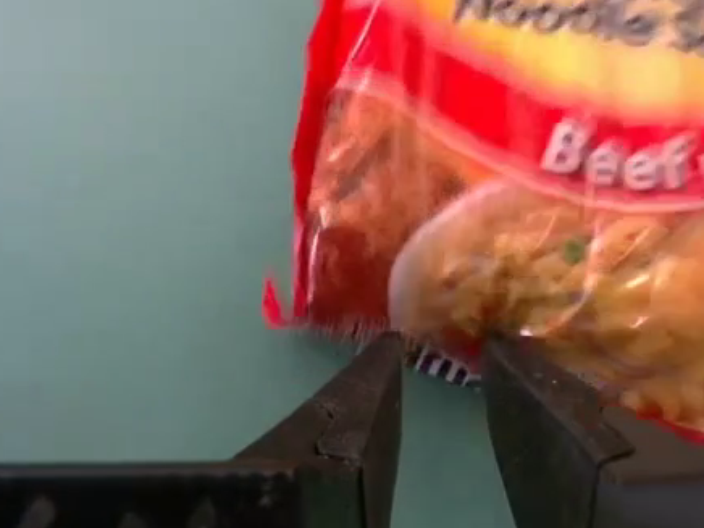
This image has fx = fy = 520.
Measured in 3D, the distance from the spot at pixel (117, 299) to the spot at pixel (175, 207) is 2.6 cm.
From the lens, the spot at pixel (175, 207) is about 13.3 cm away.
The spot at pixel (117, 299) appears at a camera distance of 13.0 cm.
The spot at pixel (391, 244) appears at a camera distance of 9.2 cm.
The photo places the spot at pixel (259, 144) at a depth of 13.4 cm.
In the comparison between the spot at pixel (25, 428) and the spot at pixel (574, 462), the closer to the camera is the spot at pixel (574, 462).
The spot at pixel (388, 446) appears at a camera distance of 8.1 cm.
